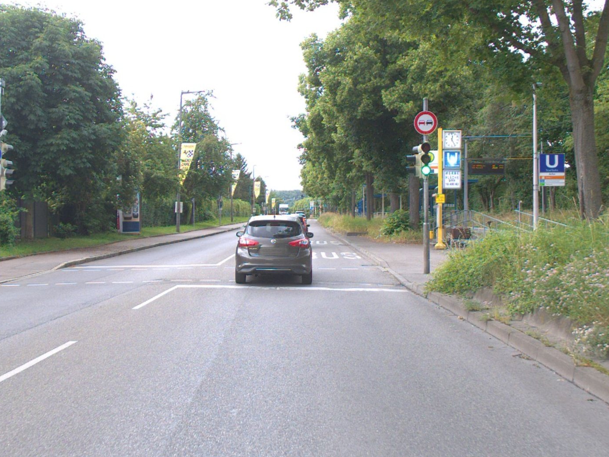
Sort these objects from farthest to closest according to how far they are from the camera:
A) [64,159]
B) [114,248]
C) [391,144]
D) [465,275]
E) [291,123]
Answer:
[291,123], [391,144], [114,248], [64,159], [465,275]

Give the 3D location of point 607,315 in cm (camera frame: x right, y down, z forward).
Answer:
(315, 86, 759)

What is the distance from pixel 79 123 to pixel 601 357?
26353 millimetres

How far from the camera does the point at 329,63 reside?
1338 inches

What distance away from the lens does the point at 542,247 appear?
35.3 ft

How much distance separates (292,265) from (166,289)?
2707mm

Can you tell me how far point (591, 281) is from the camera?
25.9 feet

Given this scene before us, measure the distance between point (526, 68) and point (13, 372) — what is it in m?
9.80

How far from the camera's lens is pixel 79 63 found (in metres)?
29.5

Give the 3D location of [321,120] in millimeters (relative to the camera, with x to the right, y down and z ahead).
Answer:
(1071, -6363, 43910)

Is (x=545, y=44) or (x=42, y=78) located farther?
(x=42, y=78)

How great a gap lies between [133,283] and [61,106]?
14.7m

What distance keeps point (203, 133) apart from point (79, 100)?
46271 millimetres

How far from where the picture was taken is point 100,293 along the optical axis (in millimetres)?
14281

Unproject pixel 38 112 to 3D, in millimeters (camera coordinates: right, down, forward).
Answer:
(-10497, -4357, 27576)

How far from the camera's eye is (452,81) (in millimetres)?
31135

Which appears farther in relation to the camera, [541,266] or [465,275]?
[465,275]

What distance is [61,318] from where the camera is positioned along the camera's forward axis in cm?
1079

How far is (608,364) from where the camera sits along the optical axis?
22.3 ft

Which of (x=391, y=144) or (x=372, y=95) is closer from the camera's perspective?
(x=372, y=95)

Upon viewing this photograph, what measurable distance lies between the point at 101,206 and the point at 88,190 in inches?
165

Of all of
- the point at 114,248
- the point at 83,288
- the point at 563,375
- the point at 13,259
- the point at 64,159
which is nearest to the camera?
the point at 563,375

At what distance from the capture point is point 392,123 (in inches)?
1499
